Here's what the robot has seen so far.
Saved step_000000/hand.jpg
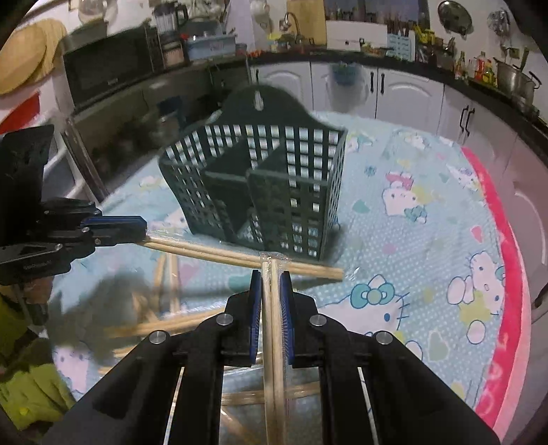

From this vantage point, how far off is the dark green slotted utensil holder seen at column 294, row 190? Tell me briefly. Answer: About 15.3 centimeters from the camera.
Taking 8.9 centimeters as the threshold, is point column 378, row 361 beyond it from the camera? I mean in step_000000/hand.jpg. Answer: no
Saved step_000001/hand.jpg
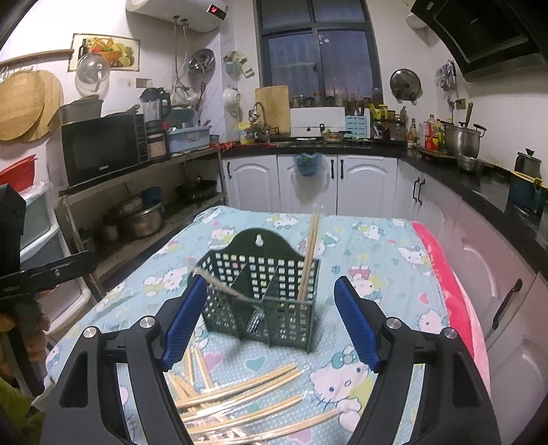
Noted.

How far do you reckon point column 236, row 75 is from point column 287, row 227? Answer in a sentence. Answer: It comes to 180.6 centimeters.
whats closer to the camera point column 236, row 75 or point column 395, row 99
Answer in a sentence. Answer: Point column 395, row 99 sits closer.
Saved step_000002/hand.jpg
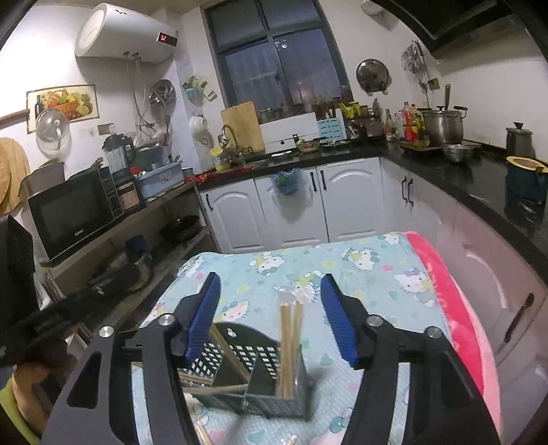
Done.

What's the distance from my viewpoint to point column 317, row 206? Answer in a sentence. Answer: I'd say 138.4 centimeters.
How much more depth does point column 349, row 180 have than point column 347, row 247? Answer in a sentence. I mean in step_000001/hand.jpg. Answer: Depth difference is 82.9 centimeters.
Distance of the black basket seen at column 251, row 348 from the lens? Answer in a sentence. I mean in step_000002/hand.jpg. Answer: I'd say 25.3 centimeters.
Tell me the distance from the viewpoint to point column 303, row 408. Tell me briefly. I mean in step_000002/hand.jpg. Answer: 20.6 centimeters, roughly.
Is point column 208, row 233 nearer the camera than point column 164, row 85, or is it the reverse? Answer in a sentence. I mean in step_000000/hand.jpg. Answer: Point column 208, row 233 is closer.
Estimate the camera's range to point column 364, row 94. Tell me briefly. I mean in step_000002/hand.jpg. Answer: Maybe 145.2 centimeters.
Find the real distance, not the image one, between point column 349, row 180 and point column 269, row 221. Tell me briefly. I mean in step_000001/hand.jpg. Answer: Roughly 86.3 centimeters in a straight line.
